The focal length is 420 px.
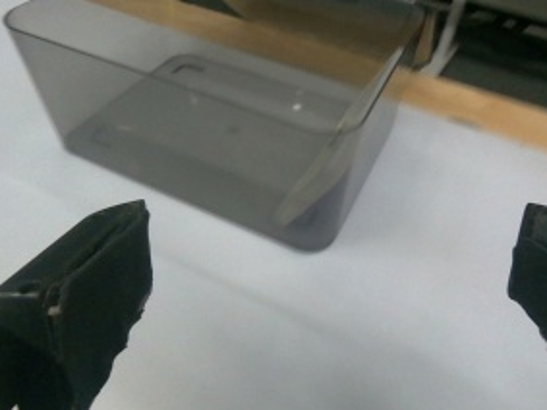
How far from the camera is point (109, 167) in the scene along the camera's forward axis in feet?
1.008

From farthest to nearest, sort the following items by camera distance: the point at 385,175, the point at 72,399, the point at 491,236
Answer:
the point at 385,175
the point at 491,236
the point at 72,399

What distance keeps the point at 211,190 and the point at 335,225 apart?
8.0 cm

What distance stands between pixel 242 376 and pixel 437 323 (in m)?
0.113

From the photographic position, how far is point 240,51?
39.8 cm

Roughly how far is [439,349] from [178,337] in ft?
0.467

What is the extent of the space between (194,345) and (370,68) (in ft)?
0.843

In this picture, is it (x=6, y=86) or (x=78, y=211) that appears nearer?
(x=78, y=211)

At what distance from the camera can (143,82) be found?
22.7 cm

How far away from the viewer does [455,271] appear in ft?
0.854

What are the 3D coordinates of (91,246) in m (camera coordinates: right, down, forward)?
(-0.030, 0.007, 0.070)

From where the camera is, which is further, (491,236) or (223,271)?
(491,236)

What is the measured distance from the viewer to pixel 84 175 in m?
0.307

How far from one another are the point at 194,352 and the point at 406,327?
0.387ft

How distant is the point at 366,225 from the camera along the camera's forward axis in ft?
0.929

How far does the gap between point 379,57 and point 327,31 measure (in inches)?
1.85

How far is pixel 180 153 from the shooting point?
10.05 inches

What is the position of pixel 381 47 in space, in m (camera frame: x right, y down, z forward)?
(0.085, -0.124, 0.325)

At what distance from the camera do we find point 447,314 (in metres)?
0.241

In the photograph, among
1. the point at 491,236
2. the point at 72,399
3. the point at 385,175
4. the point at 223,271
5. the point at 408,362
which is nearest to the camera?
the point at 72,399

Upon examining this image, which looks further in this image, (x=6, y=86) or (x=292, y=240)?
(x=6, y=86)

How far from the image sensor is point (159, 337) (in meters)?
0.229

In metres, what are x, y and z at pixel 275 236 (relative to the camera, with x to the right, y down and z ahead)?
(0.002, 0.020, 0.268)
